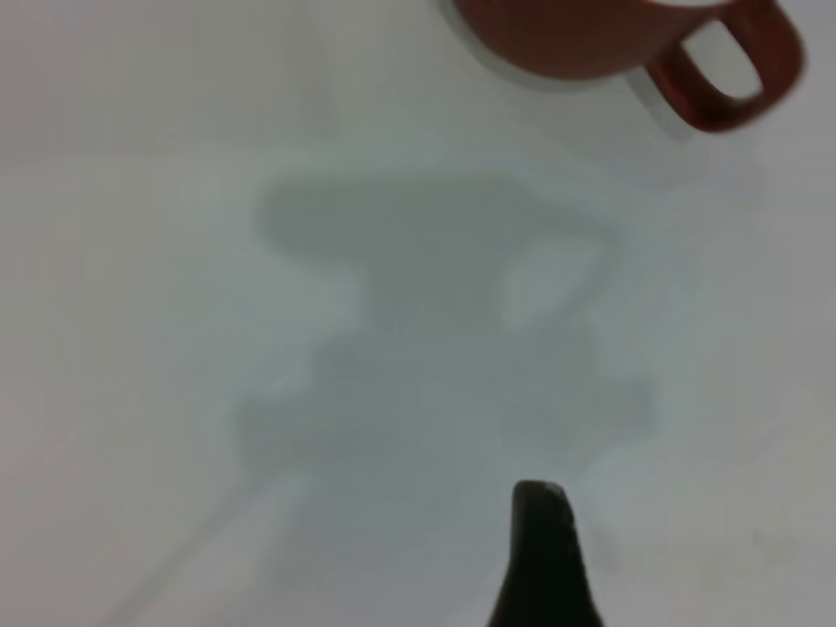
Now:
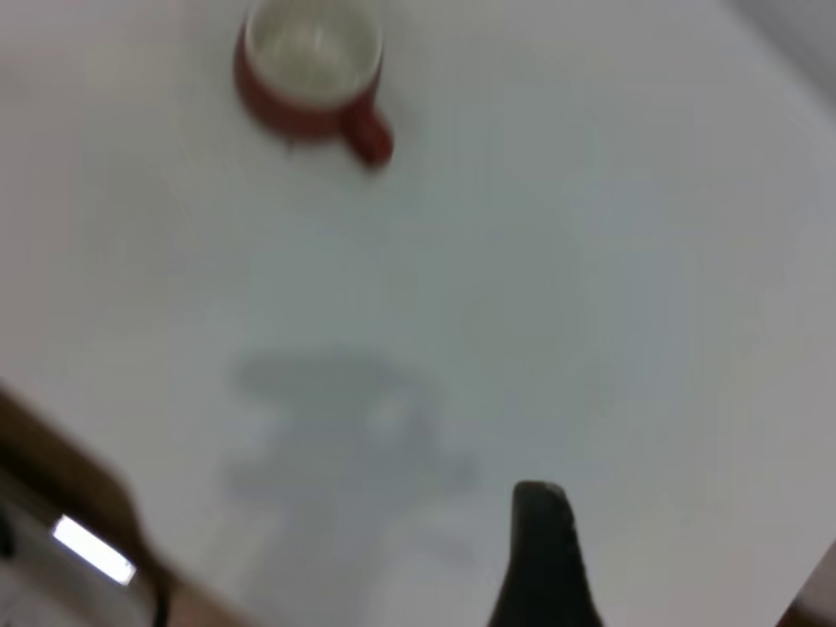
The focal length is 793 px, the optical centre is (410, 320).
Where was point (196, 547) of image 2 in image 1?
out of view
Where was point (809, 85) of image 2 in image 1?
out of view
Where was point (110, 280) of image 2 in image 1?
out of view
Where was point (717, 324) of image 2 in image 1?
[823, 184]
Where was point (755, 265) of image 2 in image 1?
out of view
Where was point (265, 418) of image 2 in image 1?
out of view
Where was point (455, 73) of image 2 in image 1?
out of view
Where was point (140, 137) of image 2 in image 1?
out of view
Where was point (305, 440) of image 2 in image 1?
out of view
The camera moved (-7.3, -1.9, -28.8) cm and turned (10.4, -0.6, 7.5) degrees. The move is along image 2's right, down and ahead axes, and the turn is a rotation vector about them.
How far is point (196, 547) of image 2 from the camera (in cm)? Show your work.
Same point in image 1: out of view, so can't triangulate
Estimated depth ≈ 51.5 cm
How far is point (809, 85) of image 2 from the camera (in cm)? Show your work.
Same point in image 1: out of view, so can't triangulate
Estimated depth ≈ 62.6 cm
